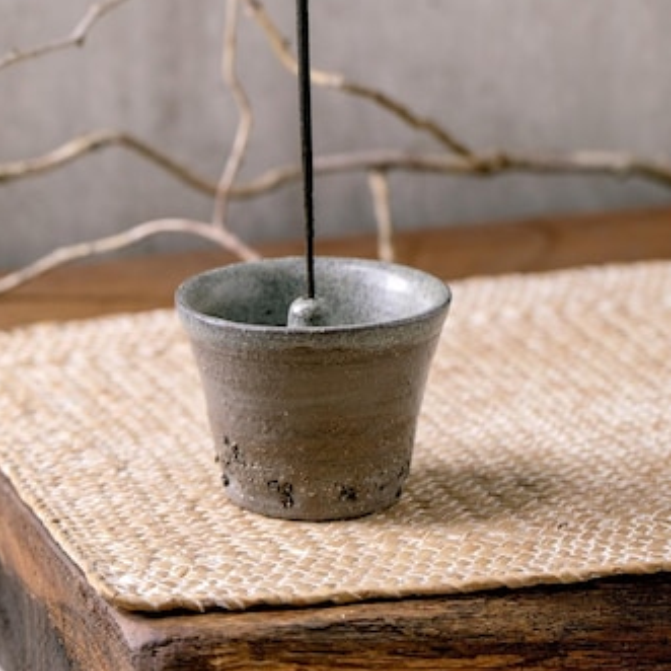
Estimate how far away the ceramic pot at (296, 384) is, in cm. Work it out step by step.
Edges: (175, 309), (449, 309)
True span ~ 7.3 cm
Span in the image = 449 - 175 = 274 px
Focal length ~ 3140 px
Depth = focal length * true span / span in the image = 3140 * 7.3 / 274 = 83.7 cm
